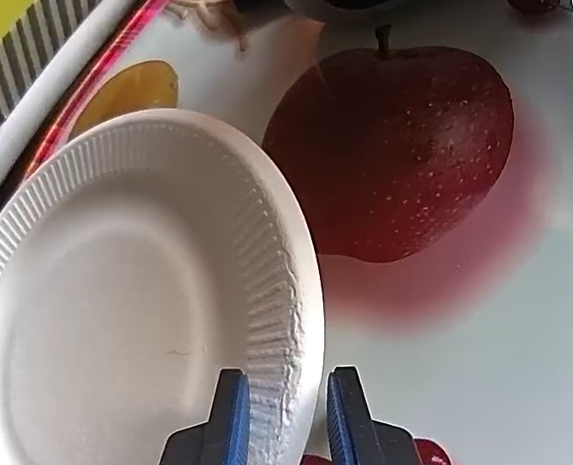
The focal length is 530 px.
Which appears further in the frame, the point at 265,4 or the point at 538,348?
the point at 265,4

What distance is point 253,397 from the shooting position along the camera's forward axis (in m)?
0.13

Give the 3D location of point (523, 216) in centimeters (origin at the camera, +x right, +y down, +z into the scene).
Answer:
(6.2, -0.4, 12.9)

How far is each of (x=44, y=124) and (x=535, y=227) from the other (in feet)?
1.00

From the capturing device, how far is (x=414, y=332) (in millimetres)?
130

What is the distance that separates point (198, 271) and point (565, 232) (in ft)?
0.35

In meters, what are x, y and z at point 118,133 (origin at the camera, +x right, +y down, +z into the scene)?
(-0.062, -0.037, 0.186)

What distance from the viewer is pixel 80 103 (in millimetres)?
250

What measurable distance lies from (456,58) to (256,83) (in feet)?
0.25

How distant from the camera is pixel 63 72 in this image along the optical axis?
0.31 meters

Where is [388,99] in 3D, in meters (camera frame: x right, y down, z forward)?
(0.033, -0.043, 0.164)

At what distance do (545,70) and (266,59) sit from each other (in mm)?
105

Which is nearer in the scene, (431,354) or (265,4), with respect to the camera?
(431,354)

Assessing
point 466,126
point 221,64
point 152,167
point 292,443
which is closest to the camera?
point 292,443

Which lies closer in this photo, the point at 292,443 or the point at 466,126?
the point at 292,443

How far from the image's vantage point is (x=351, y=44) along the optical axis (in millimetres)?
182

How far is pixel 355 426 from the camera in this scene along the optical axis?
3.75 inches

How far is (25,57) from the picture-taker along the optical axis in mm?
291

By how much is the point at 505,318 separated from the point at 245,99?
12.3 cm

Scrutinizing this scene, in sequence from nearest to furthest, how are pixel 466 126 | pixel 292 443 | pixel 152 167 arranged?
pixel 292 443 → pixel 466 126 → pixel 152 167

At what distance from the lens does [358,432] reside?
0.306ft

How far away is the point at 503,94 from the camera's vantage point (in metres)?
0.15

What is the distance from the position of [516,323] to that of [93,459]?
133mm
